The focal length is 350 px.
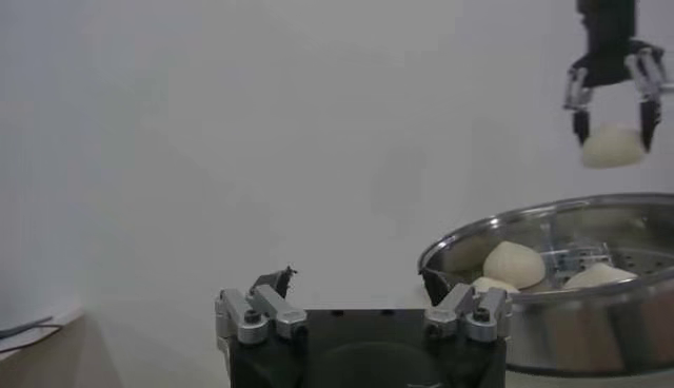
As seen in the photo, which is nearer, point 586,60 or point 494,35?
point 586,60

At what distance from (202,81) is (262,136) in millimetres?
149

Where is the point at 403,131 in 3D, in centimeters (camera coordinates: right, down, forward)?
(12.5, -12.3, 66.5)

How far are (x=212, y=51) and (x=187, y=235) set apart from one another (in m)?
0.353

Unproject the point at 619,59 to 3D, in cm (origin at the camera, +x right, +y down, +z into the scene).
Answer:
(32.9, -15.9, 40.1)

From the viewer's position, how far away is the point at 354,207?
2.232ft

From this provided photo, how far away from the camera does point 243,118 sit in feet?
2.148

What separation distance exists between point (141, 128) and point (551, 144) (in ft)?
2.594

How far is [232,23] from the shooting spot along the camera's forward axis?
0.636 metres

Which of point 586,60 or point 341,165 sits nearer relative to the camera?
point 586,60

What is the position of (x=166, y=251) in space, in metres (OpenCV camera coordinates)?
(-0.339, 0.110, 0.680)

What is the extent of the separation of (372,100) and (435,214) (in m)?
0.253

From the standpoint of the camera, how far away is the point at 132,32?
0.631 metres

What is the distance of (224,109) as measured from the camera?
0.652 metres

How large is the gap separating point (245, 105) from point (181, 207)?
9.12 inches

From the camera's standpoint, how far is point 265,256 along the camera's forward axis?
68.8 cm

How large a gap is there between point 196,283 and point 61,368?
13.04 inches

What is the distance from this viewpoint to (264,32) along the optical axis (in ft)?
2.096

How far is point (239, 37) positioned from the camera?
63.9 centimetres

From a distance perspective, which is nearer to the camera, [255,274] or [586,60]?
[586,60]

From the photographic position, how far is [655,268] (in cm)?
39.1
